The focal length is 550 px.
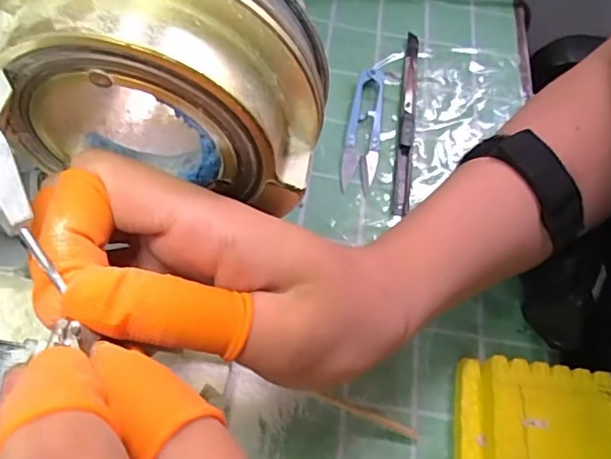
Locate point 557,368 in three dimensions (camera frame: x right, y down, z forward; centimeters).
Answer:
(13.5, 7.5, 29.3)

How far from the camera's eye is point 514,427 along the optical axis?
0.276 metres

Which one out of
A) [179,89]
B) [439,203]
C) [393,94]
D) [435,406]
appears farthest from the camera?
[393,94]

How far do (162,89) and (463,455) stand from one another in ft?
0.763

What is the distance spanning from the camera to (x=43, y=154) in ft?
0.661

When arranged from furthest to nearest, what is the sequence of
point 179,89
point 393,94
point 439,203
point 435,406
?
1. point 393,94
2. point 435,406
3. point 439,203
4. point 179,89

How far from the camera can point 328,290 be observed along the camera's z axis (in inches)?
7.15

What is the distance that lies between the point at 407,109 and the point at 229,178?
0.764ft

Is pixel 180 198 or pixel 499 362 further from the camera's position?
pixel 499 362

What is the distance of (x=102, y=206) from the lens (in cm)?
17.0

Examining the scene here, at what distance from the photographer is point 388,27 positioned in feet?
1.443

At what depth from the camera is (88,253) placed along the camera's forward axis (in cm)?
16.5

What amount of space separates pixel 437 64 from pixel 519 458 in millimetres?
287

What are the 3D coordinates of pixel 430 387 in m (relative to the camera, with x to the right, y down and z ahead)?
(0.070, 0.089, 0.307)

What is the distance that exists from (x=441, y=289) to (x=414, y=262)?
0.017m

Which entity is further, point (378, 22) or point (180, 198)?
point (378, 22)

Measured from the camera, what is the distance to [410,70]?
0.415 metres

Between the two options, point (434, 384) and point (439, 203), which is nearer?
point (439, 203)

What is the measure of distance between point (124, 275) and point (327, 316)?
6.5 cm

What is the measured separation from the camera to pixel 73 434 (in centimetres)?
9.7

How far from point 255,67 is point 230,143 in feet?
0.083

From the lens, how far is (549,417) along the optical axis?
27.9 cm

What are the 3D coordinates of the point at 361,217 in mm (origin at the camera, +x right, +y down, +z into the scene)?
(36, -8, 354)
